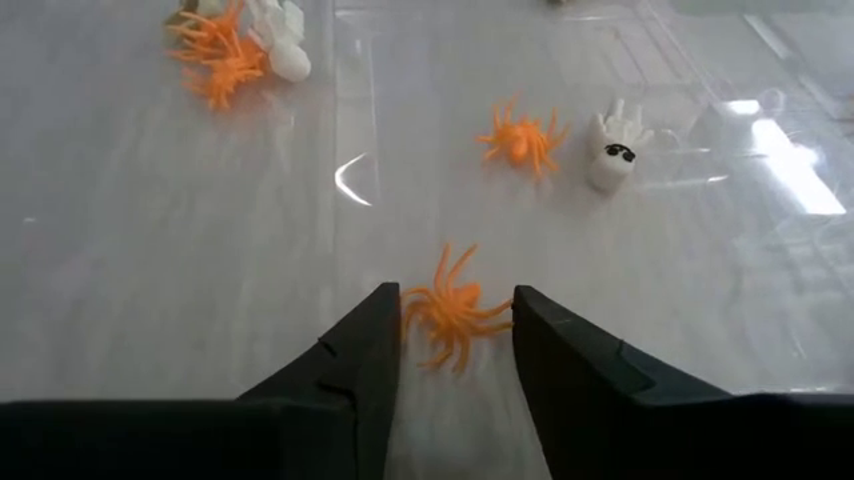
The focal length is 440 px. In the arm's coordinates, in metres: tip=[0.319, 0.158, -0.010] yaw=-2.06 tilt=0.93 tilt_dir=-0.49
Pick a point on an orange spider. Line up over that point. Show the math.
Orange spider: at (454, 318)
Going straight down, the gripper lands at: (465, 314)
Error right in the picture ≈ -0.003 m
Error up in the picture ≈ -0.001 m
Picture right, in the arm's axes = (cos(yaw), sin(yaw)) = (cos(-2.06), sin(-2.06)) = (-0.470, -0.883)
Picture up, in the arm's axes = (-sin(yaw), cos(yaw)) = (0.883, -0.470)
Move = error right * picture right + error up * picture up = -0.003 * (-0.470, -0.883) + (-0.001) * (0.883, -0.470) = (0.001, 0.003) m
Target = tip + move = (0.319, 0.158) + (0.001, 0.003) = (0.320, 0.161) m
Length of the move = sqrt(0.001^2 + 0.003^2) = 0.003 m
Lined up before moving (within 0.02 m)? 0.003 < 0.02, so yes
